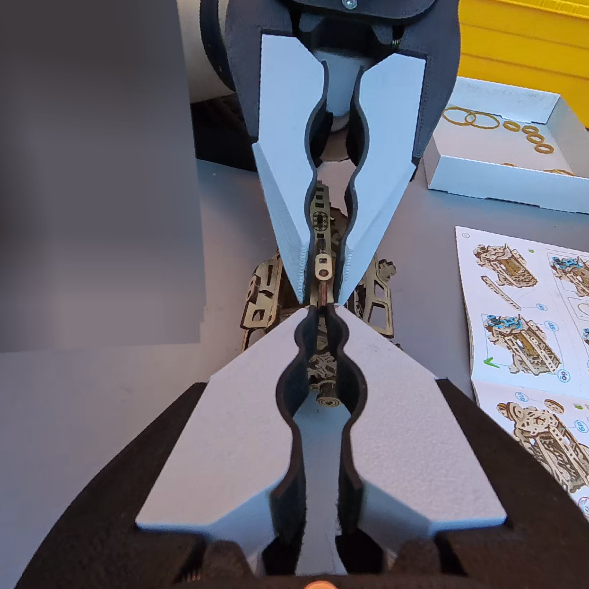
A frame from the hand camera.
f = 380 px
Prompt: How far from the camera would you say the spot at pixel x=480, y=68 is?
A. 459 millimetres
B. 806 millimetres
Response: A

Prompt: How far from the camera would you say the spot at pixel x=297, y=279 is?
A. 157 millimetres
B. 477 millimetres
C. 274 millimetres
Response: A

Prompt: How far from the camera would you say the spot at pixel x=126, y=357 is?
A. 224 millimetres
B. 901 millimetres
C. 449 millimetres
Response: A

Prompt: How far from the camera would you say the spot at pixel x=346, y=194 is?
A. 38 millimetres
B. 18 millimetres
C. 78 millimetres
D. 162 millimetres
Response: D

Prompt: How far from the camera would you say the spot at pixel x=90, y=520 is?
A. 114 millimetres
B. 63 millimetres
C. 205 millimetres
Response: B

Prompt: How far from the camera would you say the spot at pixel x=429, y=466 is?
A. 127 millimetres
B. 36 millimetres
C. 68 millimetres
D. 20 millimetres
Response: C

